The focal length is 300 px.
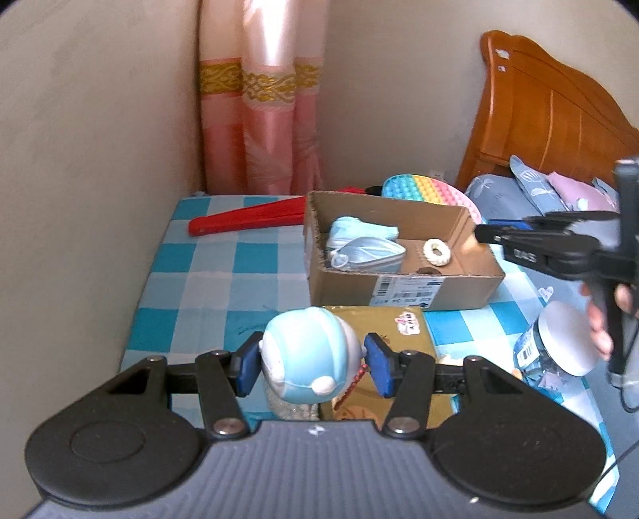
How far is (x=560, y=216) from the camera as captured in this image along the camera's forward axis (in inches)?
7.97

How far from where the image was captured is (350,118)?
1020mm

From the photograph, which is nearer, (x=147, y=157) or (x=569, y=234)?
(x=569, y=234)

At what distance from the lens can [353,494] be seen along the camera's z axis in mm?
41

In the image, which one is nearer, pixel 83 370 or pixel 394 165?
pixel 83 370

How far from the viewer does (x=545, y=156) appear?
3.080ft

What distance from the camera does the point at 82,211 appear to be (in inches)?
7.30

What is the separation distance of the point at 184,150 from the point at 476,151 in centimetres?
102.6

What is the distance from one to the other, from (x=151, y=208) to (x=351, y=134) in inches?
36.14

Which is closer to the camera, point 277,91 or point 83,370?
point 83,370

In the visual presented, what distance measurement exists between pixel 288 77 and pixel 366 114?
72.2cm

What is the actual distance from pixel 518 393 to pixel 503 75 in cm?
121.8

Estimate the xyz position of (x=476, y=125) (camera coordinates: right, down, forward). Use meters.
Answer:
(0.628, -0.558, 0.939)

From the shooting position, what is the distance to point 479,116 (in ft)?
2.97

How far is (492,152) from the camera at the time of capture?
933mm

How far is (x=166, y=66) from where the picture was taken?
0.30 m

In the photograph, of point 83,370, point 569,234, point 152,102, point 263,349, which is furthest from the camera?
point 152,102

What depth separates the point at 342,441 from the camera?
5.5 cm

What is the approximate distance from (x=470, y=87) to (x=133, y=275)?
4.210 ft

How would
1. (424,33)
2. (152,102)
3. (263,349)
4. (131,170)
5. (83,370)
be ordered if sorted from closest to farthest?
(263,349)
(83,370)
(131,170)
(152,102)
(424,33)

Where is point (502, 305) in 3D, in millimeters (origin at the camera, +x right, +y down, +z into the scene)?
(259, 51, 352)

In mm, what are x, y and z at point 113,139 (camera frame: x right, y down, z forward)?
(-196, -126, 221)

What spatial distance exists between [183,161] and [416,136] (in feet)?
3.17
